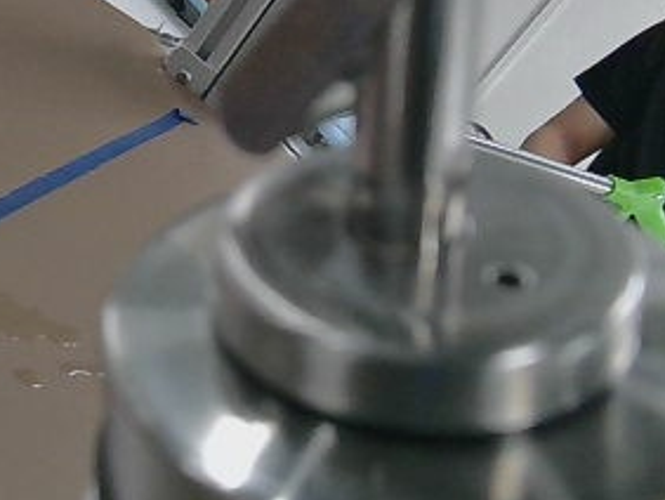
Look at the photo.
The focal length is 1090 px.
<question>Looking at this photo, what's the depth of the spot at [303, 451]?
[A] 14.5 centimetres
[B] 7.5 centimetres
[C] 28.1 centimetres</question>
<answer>[A]</answer>
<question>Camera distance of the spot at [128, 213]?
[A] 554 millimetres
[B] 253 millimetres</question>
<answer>[A]</answer>
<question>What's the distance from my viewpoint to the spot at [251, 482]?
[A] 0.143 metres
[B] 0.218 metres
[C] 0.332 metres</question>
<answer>[A]</answer>
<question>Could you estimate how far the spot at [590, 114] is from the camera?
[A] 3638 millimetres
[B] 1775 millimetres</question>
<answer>[B]</answer>
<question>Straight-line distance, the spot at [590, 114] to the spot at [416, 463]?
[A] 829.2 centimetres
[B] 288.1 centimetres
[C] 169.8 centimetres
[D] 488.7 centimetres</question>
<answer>[C]</answer>
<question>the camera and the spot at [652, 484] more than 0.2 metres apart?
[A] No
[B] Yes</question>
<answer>[A]</answer>
